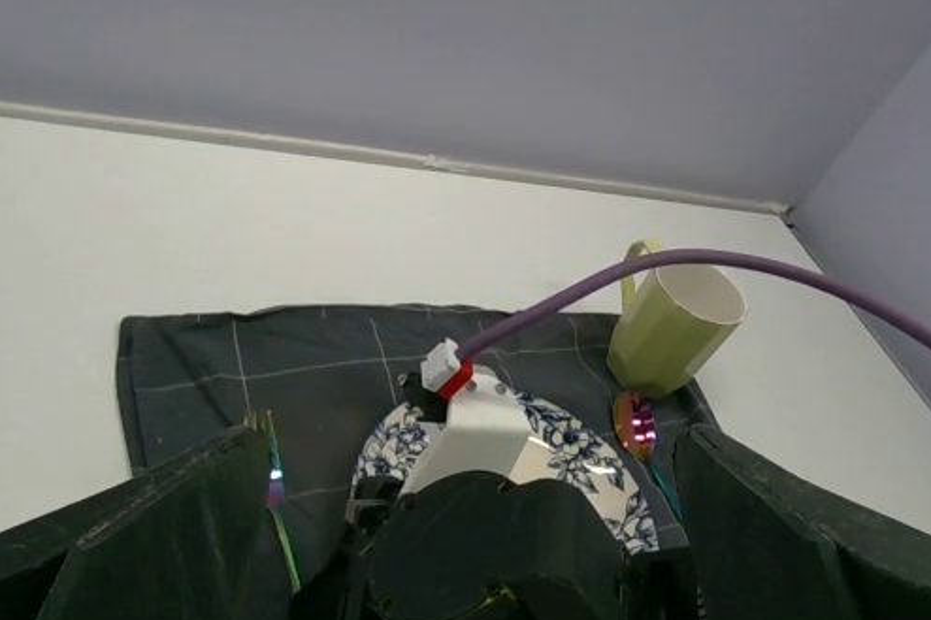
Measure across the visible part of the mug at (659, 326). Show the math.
Physical size ≈ 11.9 cm
Edge pixels: (617, 375), (712, 266)
Size in pixels = sqrt((712 - 617)^2 + (375 - 266)^2) = 145 px
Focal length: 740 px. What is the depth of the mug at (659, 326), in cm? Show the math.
Distance from the camera = focal length * physical size / size in pixels = 740 * 11.9 / 145 = 60.7 cm
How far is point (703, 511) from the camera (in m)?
0.13
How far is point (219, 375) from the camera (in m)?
0.48
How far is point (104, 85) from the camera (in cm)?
62.4
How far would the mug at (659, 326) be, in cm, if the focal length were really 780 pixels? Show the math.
Distance from the camera = focal length * physical size / size in pixels = 780 * 11.9 / 145 = 64.0 cm
